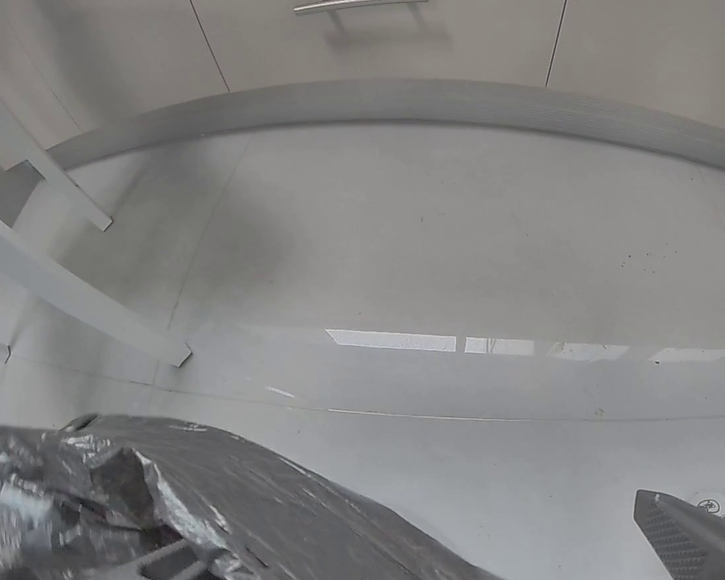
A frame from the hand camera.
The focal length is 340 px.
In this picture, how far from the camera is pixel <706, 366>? 0.265 metres
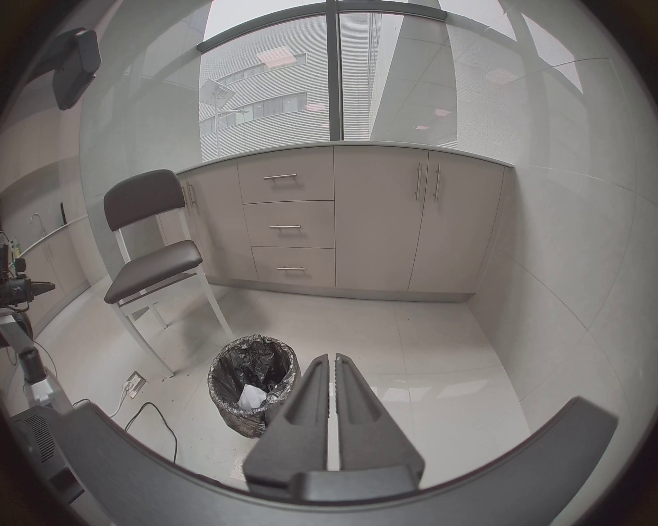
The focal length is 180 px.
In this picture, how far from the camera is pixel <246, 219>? 0.825 metres
